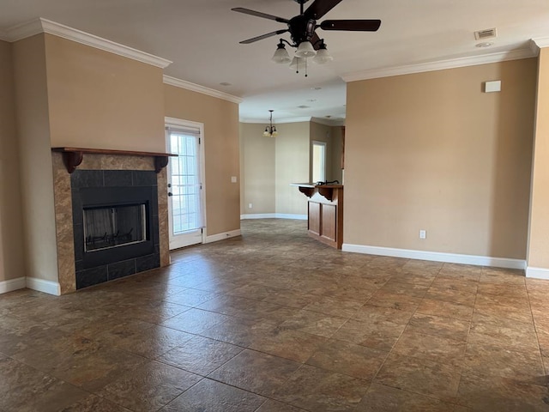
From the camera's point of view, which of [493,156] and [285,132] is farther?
[285,132]

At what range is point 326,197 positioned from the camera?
252 inches

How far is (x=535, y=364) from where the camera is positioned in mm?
2344

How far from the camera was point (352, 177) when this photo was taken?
18.6ft

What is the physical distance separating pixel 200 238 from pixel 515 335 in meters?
4.89

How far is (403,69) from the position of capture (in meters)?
5.09

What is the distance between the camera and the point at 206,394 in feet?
6.67

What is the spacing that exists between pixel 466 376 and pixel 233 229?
545 centimetres

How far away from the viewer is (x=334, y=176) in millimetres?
11125

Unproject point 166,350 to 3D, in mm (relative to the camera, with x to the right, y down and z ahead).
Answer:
(-762, 1022, 2537)

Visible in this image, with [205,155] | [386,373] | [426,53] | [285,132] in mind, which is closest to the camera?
[386,373]

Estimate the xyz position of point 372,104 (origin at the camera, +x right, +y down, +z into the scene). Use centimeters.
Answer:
(148, -153, 540)

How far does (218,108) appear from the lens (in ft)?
21.9

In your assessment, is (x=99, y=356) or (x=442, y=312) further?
(x=442, y=312)

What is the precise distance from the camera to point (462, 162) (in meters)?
4.88

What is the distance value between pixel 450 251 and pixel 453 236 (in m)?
0.23

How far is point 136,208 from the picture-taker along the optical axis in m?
4.59

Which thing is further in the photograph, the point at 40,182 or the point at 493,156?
the point at 493,156

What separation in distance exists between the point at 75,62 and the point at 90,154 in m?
0.98

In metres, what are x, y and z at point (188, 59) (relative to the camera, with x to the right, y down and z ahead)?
(-1.13, -1.92, 4.70)

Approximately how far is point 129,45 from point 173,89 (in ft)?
4.97

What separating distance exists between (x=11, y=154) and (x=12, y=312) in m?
1.70

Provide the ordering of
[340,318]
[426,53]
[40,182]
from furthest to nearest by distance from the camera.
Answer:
[426,53]
[40,182]
[340,318]
